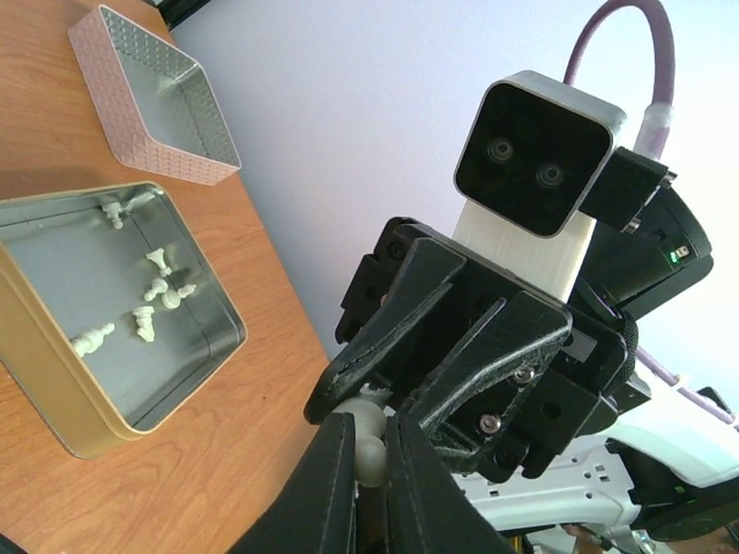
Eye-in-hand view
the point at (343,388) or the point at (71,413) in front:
The point at (343,388).
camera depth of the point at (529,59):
655 millimeters.
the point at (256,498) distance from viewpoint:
456 millimeters.
